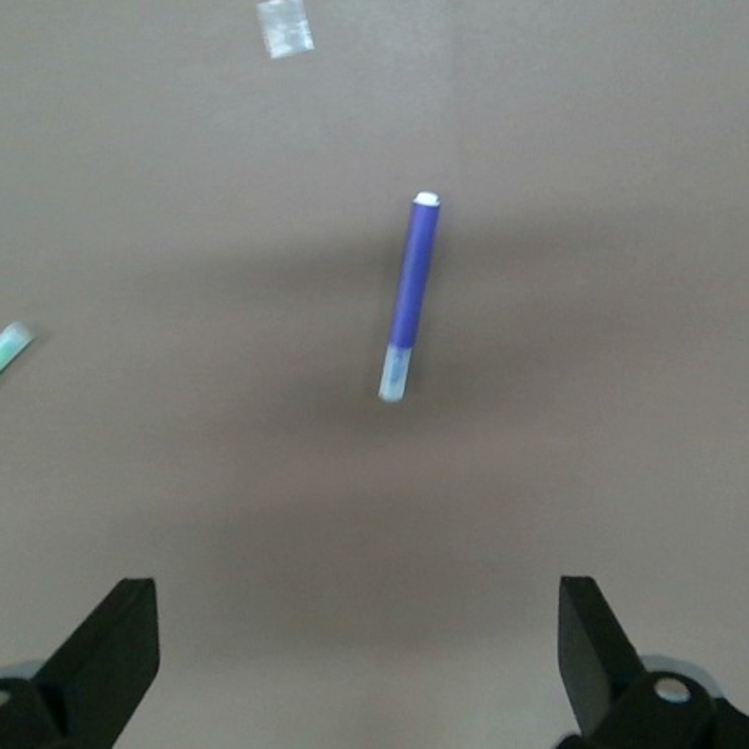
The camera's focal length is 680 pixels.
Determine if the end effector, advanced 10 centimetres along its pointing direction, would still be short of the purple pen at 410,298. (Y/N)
Y
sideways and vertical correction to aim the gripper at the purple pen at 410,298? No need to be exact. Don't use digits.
right by one centimetre, up by six centimetres
